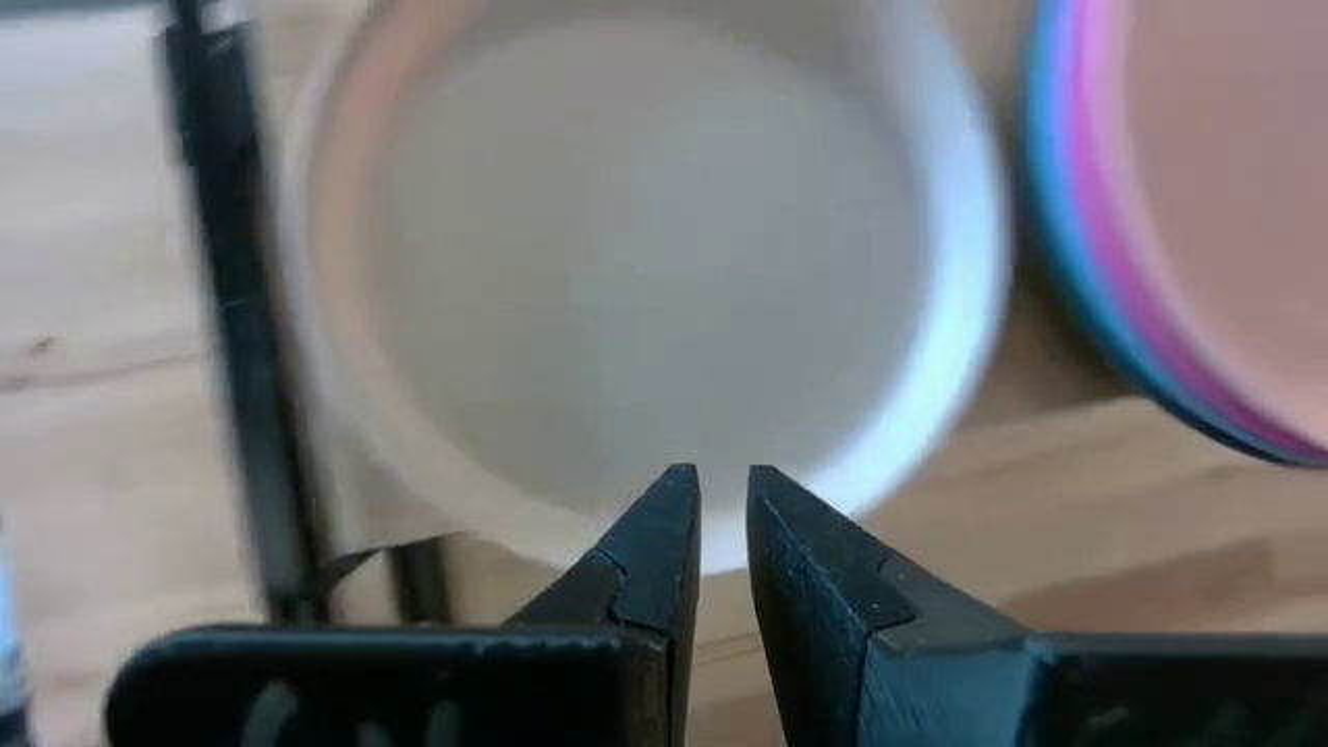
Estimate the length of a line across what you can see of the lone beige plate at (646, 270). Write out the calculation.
Actual size ~ 19.0 cm
Edges: (285, 287), (1005, 287)
Size in pixels = 1005 - 285 = 720 px
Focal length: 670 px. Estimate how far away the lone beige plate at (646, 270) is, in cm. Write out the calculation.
Distance from the camera = focal length * actual size / size in pixels = 670 * 19.0 / 720 = 17.7 cm
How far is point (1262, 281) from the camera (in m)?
0.187
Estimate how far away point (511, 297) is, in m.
0.190
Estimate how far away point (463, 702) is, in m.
0.035
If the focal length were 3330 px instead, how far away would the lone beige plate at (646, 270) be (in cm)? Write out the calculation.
Distance from the camera = focal length * actual size / size in pixels = 3330 * 19.0 / 720 = 87.9 cm
